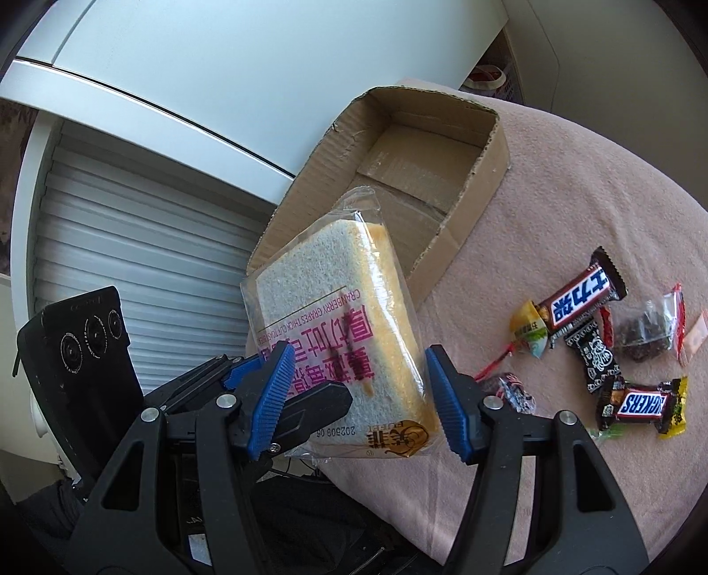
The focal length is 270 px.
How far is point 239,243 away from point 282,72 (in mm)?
311

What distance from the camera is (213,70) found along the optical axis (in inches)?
7.12

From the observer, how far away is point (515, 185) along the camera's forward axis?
0.194 meters

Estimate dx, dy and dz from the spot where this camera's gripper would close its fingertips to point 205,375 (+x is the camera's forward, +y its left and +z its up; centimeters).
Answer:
(1.7, 9.7, -2.4)

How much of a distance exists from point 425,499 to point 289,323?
201 millimetres

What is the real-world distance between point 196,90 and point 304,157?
0.525ft

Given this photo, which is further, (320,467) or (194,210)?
(194,210)

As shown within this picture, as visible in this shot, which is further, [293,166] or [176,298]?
[176,298]

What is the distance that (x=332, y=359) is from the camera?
10.8cm

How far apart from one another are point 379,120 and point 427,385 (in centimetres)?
28.8

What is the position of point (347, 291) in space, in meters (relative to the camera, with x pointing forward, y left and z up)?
(0.107, 0.003, -0.005)

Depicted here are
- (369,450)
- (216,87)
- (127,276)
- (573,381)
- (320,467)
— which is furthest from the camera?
(127,276)

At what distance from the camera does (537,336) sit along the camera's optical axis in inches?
5.78

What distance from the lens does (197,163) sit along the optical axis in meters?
0.224

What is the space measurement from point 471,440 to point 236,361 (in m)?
0.143

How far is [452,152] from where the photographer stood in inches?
9.13

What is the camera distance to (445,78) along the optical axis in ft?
1.178

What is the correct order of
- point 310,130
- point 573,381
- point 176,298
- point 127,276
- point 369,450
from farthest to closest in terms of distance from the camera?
point 176,298 > point 127,276 > point 310,130 > point 573,381 > point 369,450

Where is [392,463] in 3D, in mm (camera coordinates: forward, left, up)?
(202, -32, -165)

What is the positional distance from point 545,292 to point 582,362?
0.203 feet

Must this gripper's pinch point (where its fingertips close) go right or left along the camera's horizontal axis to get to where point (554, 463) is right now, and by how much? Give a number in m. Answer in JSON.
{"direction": "right", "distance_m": 0.053}

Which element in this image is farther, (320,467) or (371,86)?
(371,86)

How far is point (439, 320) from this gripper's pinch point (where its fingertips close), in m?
0.109

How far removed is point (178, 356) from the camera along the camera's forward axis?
0.466 metres

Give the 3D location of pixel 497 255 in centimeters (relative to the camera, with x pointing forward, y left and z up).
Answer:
(19.6, -11.2, 1.9)

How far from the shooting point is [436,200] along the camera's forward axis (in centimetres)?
23.1

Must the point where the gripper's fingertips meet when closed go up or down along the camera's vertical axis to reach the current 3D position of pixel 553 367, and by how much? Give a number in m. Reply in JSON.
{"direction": "down", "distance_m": 0.027}
